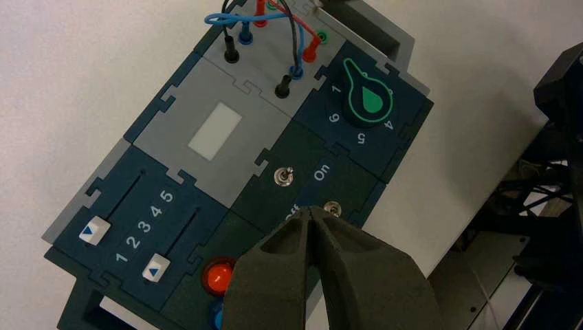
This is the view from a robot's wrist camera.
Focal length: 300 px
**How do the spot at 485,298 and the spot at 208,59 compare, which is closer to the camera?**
I'd say the spot at 208,59.

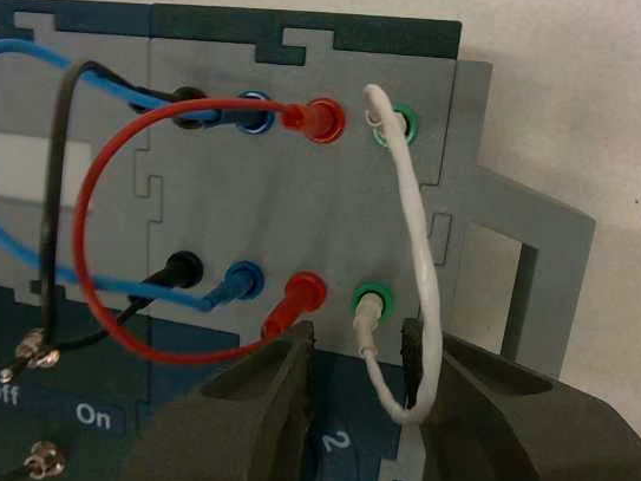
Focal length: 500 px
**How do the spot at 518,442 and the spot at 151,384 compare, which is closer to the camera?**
I'd say the spot at 518,442.

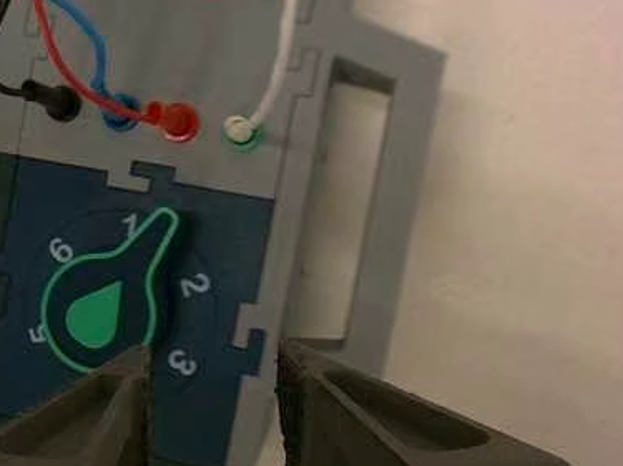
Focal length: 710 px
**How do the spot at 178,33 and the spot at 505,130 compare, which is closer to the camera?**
I'd say the spot at 178,33.

